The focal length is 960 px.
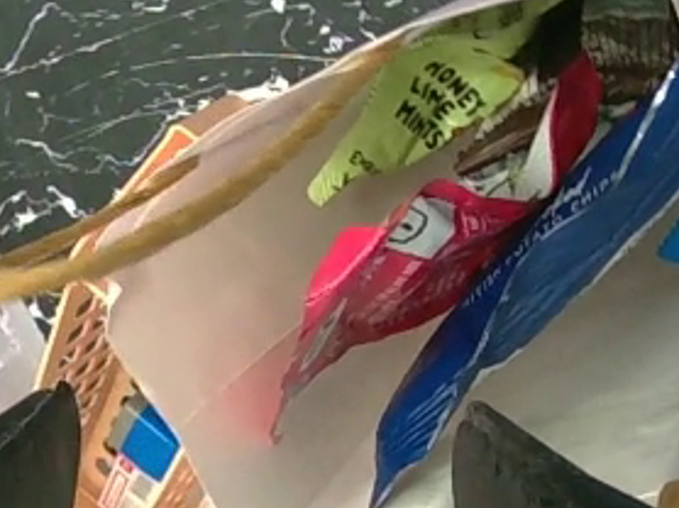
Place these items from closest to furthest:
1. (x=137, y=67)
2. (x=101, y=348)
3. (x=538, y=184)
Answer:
(x=538, y=184) < (x=137, y=67) < (x=101, y=348)

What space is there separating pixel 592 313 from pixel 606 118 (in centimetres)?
4.9

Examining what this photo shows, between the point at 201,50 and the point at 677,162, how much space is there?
292mm

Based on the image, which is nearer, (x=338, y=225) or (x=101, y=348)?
(x=338, y=225)

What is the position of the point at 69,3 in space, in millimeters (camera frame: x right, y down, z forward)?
(-129, -120, 456)

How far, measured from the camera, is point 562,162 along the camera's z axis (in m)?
0.213

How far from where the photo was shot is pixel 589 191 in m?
0.199

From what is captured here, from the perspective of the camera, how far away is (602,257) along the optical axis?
191mm

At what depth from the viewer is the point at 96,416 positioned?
585mm

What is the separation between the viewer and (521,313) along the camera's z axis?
0.202m

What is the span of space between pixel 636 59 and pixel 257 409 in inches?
4.91

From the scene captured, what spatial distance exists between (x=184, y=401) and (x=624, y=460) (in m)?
0.101

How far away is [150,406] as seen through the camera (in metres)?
0.539

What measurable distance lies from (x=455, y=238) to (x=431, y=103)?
0.203 ft

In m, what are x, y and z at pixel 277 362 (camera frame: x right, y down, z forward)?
(-0.016, 0.028, 0.249)

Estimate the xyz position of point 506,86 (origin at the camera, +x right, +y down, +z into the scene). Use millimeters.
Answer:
(42, -42, 249)

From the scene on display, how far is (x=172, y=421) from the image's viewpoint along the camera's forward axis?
0.225 metres

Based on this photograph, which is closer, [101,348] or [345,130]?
[345,130]

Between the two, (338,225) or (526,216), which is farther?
(338,225)

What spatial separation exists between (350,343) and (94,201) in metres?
0.292

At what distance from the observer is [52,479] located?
0.131 metres

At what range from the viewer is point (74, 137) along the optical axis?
0.497 metres

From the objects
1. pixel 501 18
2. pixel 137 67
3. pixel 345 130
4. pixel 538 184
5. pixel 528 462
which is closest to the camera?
pixel 528 462
